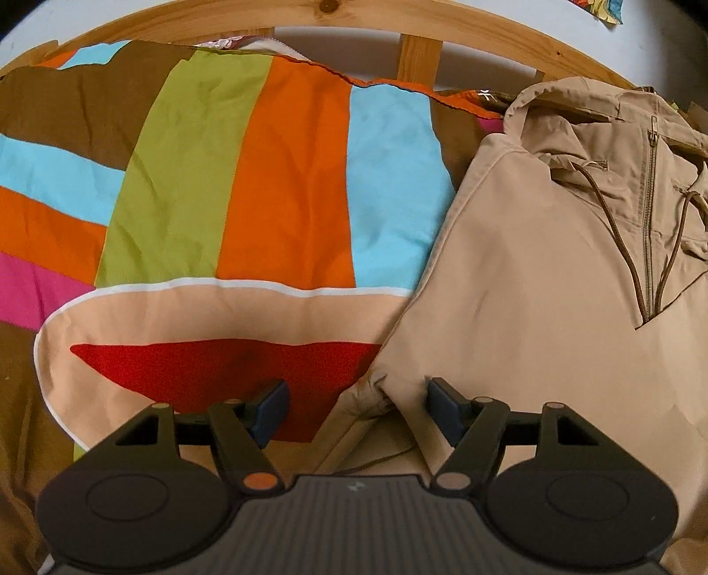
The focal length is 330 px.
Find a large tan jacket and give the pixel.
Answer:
(544, 274)

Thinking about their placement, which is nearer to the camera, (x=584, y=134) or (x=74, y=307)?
(x=74, y=307)

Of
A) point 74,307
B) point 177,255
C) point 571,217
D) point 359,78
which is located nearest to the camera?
point 74,307

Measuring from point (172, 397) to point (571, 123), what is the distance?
39.3 cm

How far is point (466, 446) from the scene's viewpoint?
0.231 ft

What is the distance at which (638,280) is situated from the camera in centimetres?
19.9

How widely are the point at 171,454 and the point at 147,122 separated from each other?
0.749 feet

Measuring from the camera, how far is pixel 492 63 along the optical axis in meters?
0.303

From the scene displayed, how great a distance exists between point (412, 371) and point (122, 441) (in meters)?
0.120

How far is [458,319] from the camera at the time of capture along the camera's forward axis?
0.173m

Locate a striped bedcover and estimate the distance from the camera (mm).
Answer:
(248, 176), 217 mm

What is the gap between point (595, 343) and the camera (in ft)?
0.581

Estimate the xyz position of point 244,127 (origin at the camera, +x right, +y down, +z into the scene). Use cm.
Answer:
(-8.8, -13.9, 21.9)

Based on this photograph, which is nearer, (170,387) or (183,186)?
(170,387)

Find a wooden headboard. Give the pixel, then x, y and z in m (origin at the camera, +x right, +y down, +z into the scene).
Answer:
[416,58], at (0.067, -0.284, 0.296)

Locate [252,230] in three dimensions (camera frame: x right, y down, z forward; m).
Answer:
(-0.071, -0.051, 0.210)

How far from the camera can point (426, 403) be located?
0.137m

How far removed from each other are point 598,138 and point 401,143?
194mm

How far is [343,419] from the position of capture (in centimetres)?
15.7

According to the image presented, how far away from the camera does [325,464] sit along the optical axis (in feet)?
0.480
